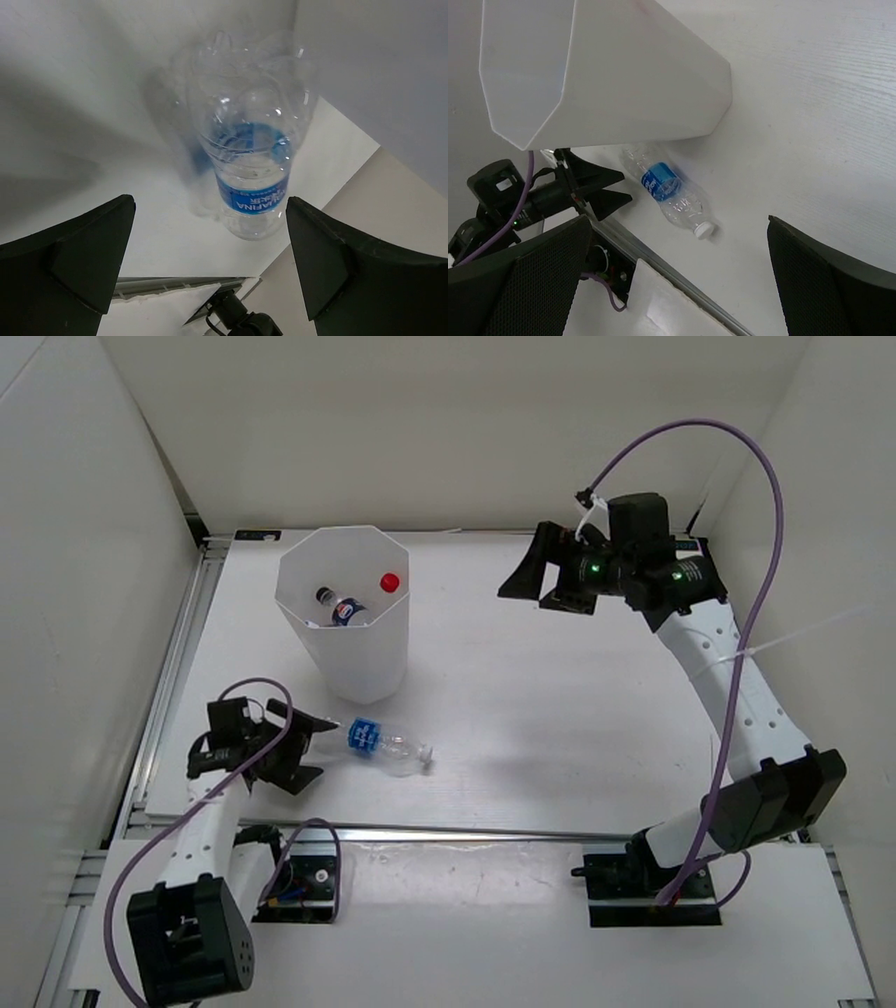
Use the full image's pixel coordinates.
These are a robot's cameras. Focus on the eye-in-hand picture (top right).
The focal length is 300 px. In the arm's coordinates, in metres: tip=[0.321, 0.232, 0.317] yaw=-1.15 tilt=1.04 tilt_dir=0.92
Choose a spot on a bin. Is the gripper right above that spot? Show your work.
Bin: pixel (638, 76)
Spot straight below the gripper: (834, 196)
Error right in the image ≈ -0.137 m
Error up in the image ≈ 0.126 m
Image right, in the arm's axes = (cos(yaw), sin(yaw)) = (cos(-1.15), sin(-1.15)) = (0.408, -0.913)
Image up, in the arm's axes = (-sin(yaw), cos(yaw)) = (0.913, 0.408)
Move = error right × image right + error up × image up = -0.137 × (0.408, -0.913) + 0.126 × (0.913, 0.408) = (0.059, 0.176) m
Goal = tip + move = (0.321, 0.232) + (0.059, 0.176) = (0.380, 0.408) m
Distance to move = √(0.059² + 0.176²) = 0.186 m
Lined up (within 0.02 m)? 0.186 ≥ 0.02, so no
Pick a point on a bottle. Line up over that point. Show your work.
Bottle: pixel (673, 195)
Spot straight below the gripper: (834, 196)
Error right in the image ≈ -0.267 m
Error up in the image ≈ -0.009 m
Image right, in the arm's axes = (cos(yaw), sin(yaw)) = (cos(-1.15), sin(-1.15)) = (0.408, -0.913)
Image up, in the arm's axes = (-sin(yaw), cos(yaw)) = (0.913, 0.408)
Move = error right × image right + error up × image up = -0.267 × (0.408, -0.913) + (-0.009) × (0.913, 0.408) = (-0.117, 0.240) m
Goal = tip + move = (0.321, 0.232) + (-0.117, 0.240) = (0.204, 0.472) m
Distance to move = √((-0.117)² + 0.240²) = 0.267 m
Already lined up (within 0.02 m)? 0.267 ≥ 0.02, so no
